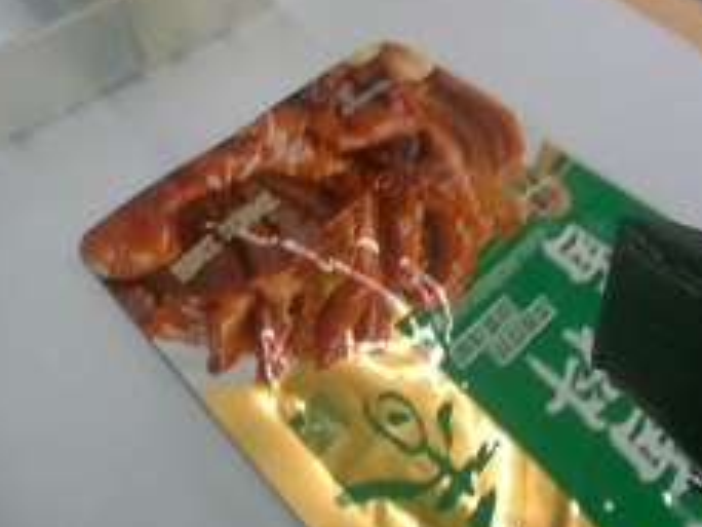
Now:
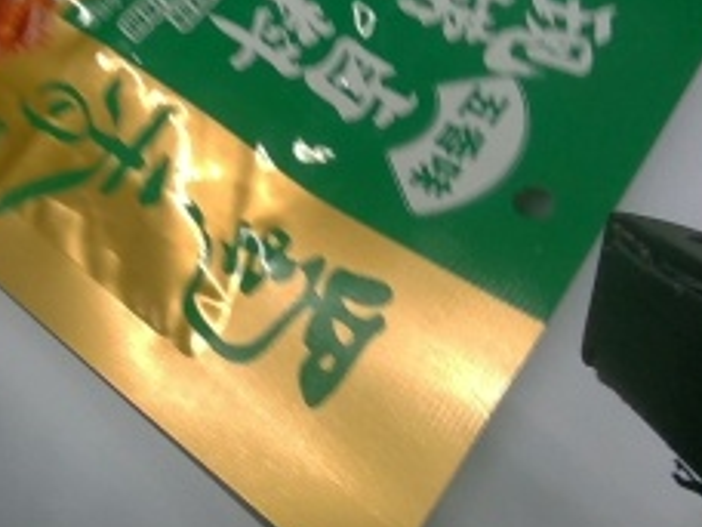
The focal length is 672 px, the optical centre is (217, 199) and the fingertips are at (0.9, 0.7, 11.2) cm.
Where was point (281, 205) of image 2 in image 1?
out of view
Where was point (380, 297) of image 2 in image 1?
out of view
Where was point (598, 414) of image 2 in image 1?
out of view
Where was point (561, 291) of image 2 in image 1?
out of view
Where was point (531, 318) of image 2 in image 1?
out of view
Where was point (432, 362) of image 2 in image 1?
out of view
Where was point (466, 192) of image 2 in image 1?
out of view
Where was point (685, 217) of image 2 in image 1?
out of view
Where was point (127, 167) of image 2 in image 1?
[459, 491]
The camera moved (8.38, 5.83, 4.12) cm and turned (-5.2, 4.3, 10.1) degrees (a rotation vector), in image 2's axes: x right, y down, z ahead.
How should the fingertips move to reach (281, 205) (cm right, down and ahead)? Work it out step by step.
Match in image 1: out of view, so can't triangulate
Estimated depth ≈ 14.6 cm
Right of the camera = (x - centre x) × depth / focal length = (281 - 217) × 14.6 / 672 = 1.4 cm
Down from the camera = (y - centre y) × depth / focal length = (205 - 199) × 14.6 / 672 = 0.1 cm
Offset = (right, down, depth) - fingertips = (1.4, 0.1, 14.6) - (0.9, 0.7, 11.2) = (0.5, -0.6, 3.4) cm
If I closed now, would that point be between the fingertips? no
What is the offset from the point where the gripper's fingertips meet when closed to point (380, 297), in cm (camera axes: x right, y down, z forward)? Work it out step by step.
Match in image 1: out of view, so can't triangulate
Estimated depth ≈ 13.4 cm
Right of the camera = (x - centre x) × depth / focal length = (380 - 217) × 13.4 / 672 = 3.3 cm
Down from the camera = (y - centre y) × depth / focal length = (297 - 199) × 13.4 / 672 = 2.0 cm
Offset = (right, down, depth) - fingertips = (3.3, 2.0, 13.4) - (0.9, 0.7, 11.2) = (2.4, 1.3, 2.2) cm
If I closed now, would that point be between the fingertips? no
